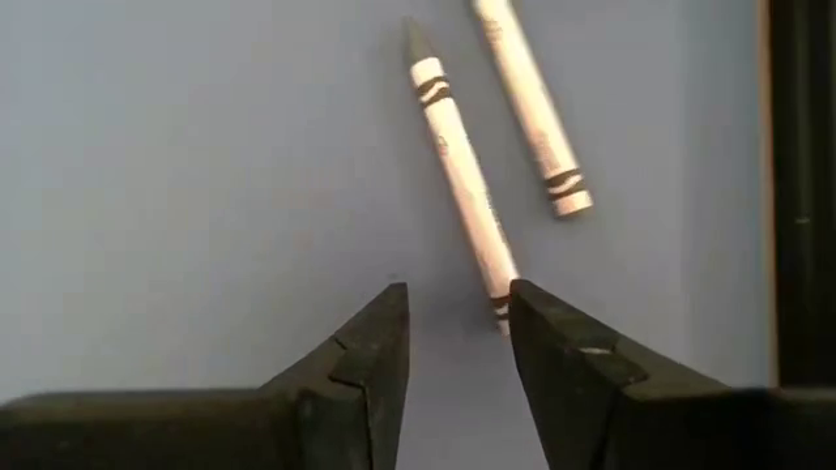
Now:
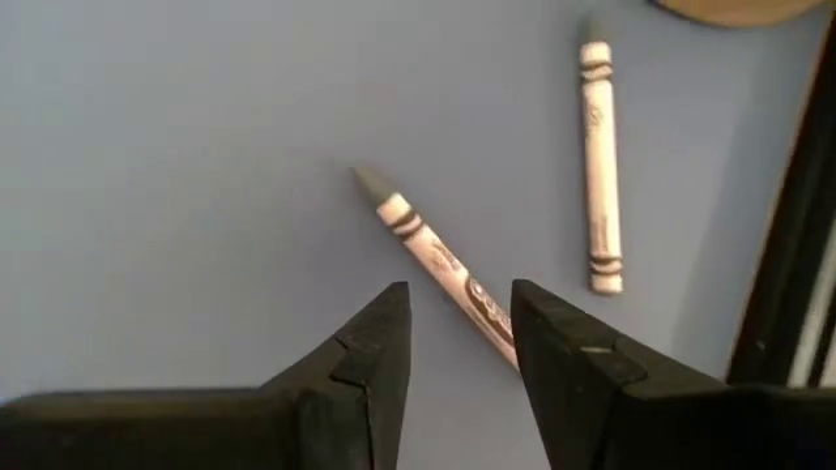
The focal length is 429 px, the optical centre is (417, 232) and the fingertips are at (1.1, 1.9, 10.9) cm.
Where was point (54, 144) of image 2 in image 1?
out of view
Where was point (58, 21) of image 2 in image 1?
out of view
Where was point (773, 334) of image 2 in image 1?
[814, 205]
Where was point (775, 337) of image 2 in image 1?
[814, 206]
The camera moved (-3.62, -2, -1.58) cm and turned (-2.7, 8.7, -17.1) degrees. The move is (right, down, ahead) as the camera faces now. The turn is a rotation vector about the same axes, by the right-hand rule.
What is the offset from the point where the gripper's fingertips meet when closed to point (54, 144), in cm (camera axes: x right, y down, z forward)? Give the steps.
Same point in image 1: out of view, so can't triangulate
Estimated depth: about 10.7 cm
Right of the camera = (x - centre x) * depth / focal length = (54 - 417) * 10.7 / 429 = -9.1 cm
Down from the camera = (y - centre y) * depth / focal length = (144 - 232) * 10.7 / 429 = -2.2 cm
From the fingertips = (right, down, depth) - fingertips = (-9.1, -2.2, 10.7) - (1.1, 1.9, 10.9) = (-10.2, -4.1, -0.2) cm
Between the fingers? no
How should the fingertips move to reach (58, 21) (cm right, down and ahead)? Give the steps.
Same point in image 1: out of view, so can't triangulate
Estimated depth: about 10.6 cm
Right of the camera: about -9.0 cm
Down from the camera: about -5.3 cm
From the fingertips = (right, down, depth) - fingertips = (-9.0, -5.3, 10.6) - (1.1, 1.9, 10.9) = (-10.1, -7.2, -0.3) cm
Between the fingers? no
